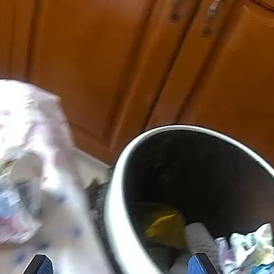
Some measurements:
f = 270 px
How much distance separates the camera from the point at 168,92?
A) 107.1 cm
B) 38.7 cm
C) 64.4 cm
C) 64.4 cm

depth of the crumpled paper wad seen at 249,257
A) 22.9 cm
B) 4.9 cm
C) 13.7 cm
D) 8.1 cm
A) 22.9 cm

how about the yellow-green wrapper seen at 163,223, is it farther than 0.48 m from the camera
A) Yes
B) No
B) No

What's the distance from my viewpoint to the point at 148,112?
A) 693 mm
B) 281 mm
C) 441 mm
A) 693 mm

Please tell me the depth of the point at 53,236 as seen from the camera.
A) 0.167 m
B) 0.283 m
A) 0.167 m

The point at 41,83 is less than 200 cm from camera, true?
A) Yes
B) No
A) Yes

